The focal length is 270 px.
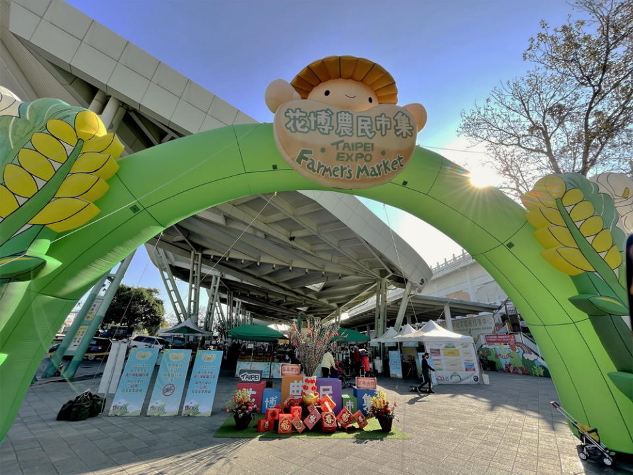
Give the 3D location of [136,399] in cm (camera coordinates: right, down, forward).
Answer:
(-398, 358, 602)

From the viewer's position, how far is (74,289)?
11.2 feet

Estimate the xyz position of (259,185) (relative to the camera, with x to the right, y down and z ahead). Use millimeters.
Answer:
(-851, -772, 4066)

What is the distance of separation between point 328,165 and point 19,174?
3471 millimetres

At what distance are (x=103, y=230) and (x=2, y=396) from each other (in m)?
2.03

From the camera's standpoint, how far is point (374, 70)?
3793 mm

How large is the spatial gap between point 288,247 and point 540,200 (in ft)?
49.2

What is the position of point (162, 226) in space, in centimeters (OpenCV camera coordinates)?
(-220, -16, 389)

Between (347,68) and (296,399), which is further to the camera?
(296,399)

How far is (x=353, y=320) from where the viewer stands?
43281 mm

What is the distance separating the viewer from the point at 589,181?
13.7 ft

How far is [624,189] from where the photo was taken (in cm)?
466

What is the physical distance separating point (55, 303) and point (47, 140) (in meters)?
1.93

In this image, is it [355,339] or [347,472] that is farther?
[355,339]

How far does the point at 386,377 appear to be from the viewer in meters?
15.6

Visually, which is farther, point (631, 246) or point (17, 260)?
point (17, 260)

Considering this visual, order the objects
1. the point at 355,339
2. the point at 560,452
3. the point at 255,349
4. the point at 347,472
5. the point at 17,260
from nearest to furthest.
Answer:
the point at 17,260 < the point at 347,472 < the point at 560,452 < the point at 355,339 < the point at 255,349

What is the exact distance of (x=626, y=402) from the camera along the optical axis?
3322 millimetres

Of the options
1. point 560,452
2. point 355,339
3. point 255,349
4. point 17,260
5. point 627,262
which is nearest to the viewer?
point 627,262

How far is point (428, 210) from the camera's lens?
4.29 m

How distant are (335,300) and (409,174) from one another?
1261 inches

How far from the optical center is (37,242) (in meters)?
2.96

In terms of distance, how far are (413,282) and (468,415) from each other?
11477 millimetres
